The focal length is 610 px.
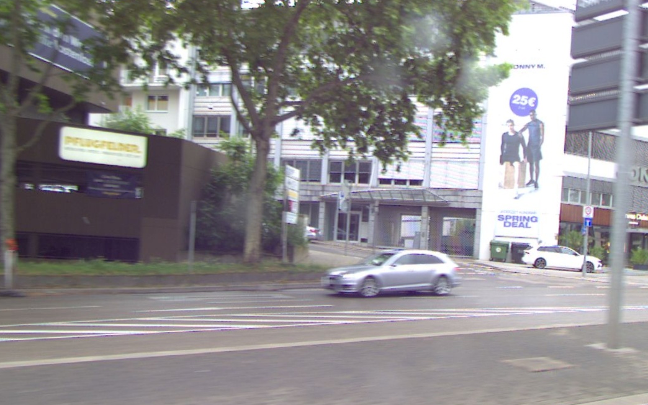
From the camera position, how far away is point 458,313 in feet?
42.2

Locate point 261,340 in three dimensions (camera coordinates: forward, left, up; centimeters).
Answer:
(862, 90, -190)

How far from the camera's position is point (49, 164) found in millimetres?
27108

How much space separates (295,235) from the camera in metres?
30.1

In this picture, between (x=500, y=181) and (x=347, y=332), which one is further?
(x=500, y=181)

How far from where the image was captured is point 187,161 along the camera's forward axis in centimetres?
2722

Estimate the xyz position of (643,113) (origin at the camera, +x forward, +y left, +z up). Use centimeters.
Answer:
(853, -446, 118)

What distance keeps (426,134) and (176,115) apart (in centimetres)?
2006

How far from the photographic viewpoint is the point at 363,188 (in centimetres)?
4599

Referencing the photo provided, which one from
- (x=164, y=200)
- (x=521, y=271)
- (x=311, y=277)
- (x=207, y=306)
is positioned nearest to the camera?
(x=207, y=306)

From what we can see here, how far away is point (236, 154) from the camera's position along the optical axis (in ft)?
96.4

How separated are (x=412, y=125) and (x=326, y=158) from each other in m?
23.6

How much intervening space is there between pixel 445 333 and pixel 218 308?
620cm

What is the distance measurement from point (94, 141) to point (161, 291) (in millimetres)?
10105

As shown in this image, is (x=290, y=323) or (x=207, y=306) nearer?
(x=290, y=323)

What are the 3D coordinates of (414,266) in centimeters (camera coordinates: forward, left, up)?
(1934, -292, -196)

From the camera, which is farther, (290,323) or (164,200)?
(164,200)

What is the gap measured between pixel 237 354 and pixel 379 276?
12.4 metres

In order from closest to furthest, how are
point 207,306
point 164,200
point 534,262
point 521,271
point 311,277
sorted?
point 207,306 → point 311,277 → point 164,200 → point 521,271 → point 534,262

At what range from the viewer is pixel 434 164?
1764 inches

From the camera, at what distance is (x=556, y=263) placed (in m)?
38.1

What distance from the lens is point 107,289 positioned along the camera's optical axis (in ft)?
58.7

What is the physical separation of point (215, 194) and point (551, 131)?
25.7 metres
